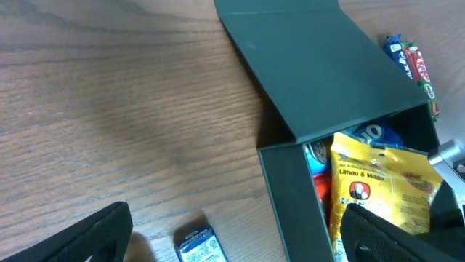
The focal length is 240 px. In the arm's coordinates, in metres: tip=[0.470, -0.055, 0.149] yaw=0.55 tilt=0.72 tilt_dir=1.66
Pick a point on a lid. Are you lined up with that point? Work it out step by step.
Lid: pixel (335, 84)
Going straight down, the gripper lands at: (176, 188)
Error right in the picture: about 0.154 m
Error up in the picture: about 0.112 m
Picture right, in the arm's axes = (cos(yaw), sin(yaw)) = (cos(0.55), sin(0.55)) = (0.853, 0.523)
Picture up, in the arm's axes = (-sin(yaw), cos(yaw)) = (-0.523, 0.853)
Move = error right * picture right + error up * picture up = 0.154 * (0.853, 0.523) + 0.112 * (-0.523, 0.853) = (0.073, 0.176) m
Target = tip + move = (0.470, -0.055) + (0.073, 0.176) = (0.543, 0.121) m
Distance to move = sqrt(0.073^2 + 0.176^2) = 0.191 m
Lined up (within 0.02 m)? 0.191 >= 0.02, so no
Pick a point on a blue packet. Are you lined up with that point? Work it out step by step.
Blue packet: pixel (199, 249)
Going straight down, the gripper lands at: (176, 188)
Error right in the picture: about 0.020 m
Error up in the picture: about -0.055 m
Picture right, in the arm's axes = (cos(yaw), sin(yaw)) = (cos(0.55), sin(0.55)) = (0.853, 0.523)
Picture up, in the arm's axes = (-sin(yaw), cos(yaw)) = (-0.523, 0.853)
Move = error right * picture right + error up * picture up = 0.020 * (0.853, 0.523) + (-0.055) * (-0.523, 0.853) = (0.046, -0.036) m
Target = tip + move = (0.470, -0.055) + (0.046, -0.036) = (0.516, -0.091) m
Distance to move = sqrt(0.046^2 + (-0.036)^2) = 0.058 m
Lined up (within 0.02 m)? 0.058 >= 0.02, so no
